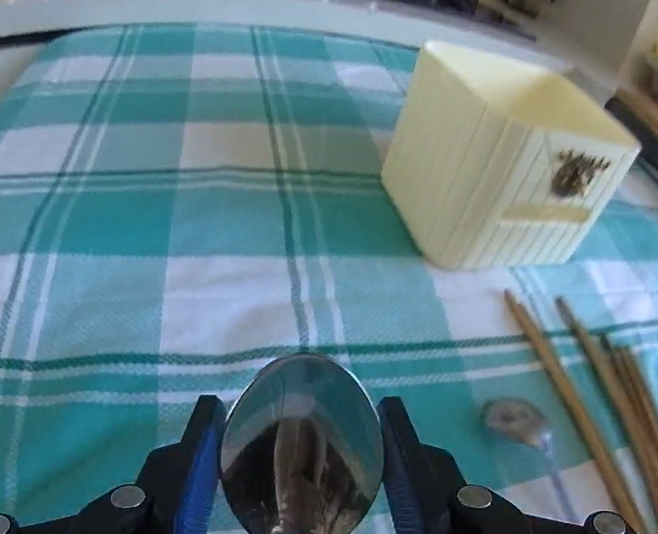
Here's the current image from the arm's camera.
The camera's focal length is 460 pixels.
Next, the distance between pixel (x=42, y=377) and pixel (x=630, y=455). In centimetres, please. around 36.1 cm
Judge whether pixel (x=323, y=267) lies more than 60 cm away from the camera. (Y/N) N
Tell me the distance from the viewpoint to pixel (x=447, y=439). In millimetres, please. around 232 mm
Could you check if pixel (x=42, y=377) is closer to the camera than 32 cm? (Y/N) Y
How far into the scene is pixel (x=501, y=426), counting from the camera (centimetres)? around 23.4 cm
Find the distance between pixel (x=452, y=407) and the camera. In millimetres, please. around 246 mm
